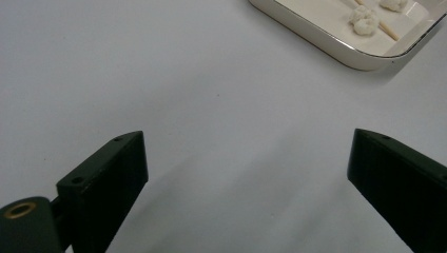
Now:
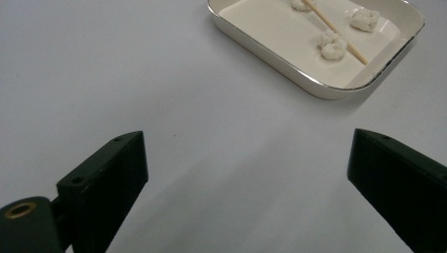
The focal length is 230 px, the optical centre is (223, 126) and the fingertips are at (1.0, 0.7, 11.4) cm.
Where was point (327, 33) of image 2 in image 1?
[360, 8]
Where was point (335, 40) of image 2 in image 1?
[368, 16]
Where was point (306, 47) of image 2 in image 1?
[338, 23]
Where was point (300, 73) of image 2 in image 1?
[337, 40]
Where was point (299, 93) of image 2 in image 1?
[334, 65]
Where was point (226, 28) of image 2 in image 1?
[261, 3]
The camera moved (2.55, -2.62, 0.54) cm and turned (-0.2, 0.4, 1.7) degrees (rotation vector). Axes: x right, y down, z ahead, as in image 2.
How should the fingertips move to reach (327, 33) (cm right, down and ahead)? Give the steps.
Match in image 1: (360, 8)
Lens distortion: small
Without the rotation = (360, 8) rotated by (0.2, -0.4, -1.7) degrees = (355, 3)
Disparity in y = 3 - 33 = -30 px
Pixels from centre = 3 - 126 = -123 px
Depth = (focal length * move down - pixels from centre * move ahead) / disparity = (230 * (-2.62) - (-123) * 0.54) / (-30) = (-602.6 - (-66.42)) / (-30) = -536.18 / (-30) = 17.9 cm
Right of the camera: about 8.1 cm
Down from the camera: about -7.4 cm
From the fingertips = (right, down, depth) - fingertips = (8.1, -7.4, 17.9) - (1.0, 0.7, 11.4) = (7.1, -8.1, 6.5) cm
Between the fingers? no
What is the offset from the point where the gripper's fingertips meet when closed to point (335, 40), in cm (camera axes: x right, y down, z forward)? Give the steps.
Match in image 1: (368, 16)
Lens distortion: small
Without the rotation = (368, 16) rotated by (0.2, -0.4, -1.7) degrees = (363, 11)
Disparity in y = 11 - 40 = -29 px
Pixels from centre = 11 - 126 = -115 px
Depth = (focal length * move down - pixels from centre * move ahead) / disparity = (230 * (-2.62) - (-115) * 0.54) / (-29) = (-602.6 - (-62.1)) / (-29) = -540.5 / (-29) = 18.6 cm
Right of the camera = (x - centre x) * depth / focal length = (335 - 223) * 18.6 / 230 = 9.1 cm
Down from the camera = (y - centre y) * depth / focal length = (40 - 126) * 18.6 / 230 = -7.0 cm
From the fingertips = (right, down, depth) - fingertips = (9.1, -7.0, 18.6) - (1.0, 0.7, 11.4) = (8.1, -7.7, 7.2) cm
Between the fingers? no
